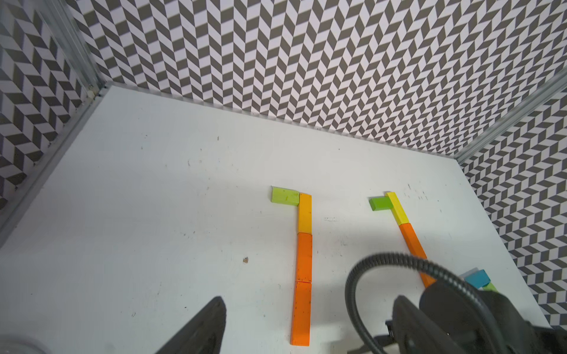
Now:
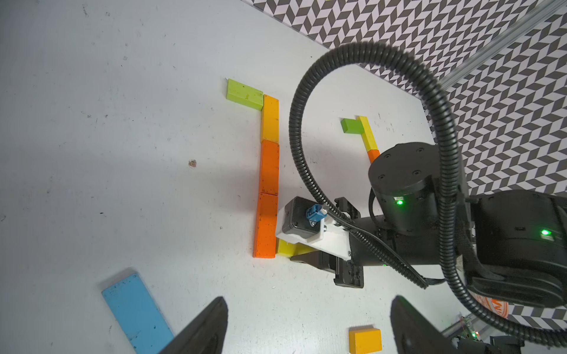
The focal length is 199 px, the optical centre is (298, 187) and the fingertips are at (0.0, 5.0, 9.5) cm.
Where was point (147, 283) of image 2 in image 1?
out of view
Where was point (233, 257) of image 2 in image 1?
[274, 344]
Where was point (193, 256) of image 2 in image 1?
[242, 343]
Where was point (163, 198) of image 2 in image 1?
[224, 292]
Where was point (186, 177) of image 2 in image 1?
[241, 272]
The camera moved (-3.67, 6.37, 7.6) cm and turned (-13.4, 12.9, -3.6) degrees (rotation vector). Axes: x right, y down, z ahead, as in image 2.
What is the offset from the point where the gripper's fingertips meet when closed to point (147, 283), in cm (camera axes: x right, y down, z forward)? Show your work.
Same point in image 1: out of view, so can't triangulate
Depth ≈ 21.6 cm
Right of the camera ≈ -16.6 cm
Down from the camera ≈ 9.8 cm
From the fingertips = (right, down, depth) - fingertips = (-16.6, 9.8, 21.6) - (0.0, 5.0, 9.5) = (-16.6, 4.8, 12.1) cm
Between the fingers? no
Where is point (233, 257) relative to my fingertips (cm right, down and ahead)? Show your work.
Same point in image 1: (274, 344)
Lens distortion: small, but non-square pixels can throw off triangulation
Depth ≈ 26.8 cm
Right of the camera ≈ -8.8 cm
Down from the camera ≈ 8.9 cm
From the fingertips = (right, down, depth) - fingertips = (-8.8, 8.9, 26.8) - (0.0, 5.0, 9.5) = (-8.8, 3.9, 17.3) cm
Between the fingers? no
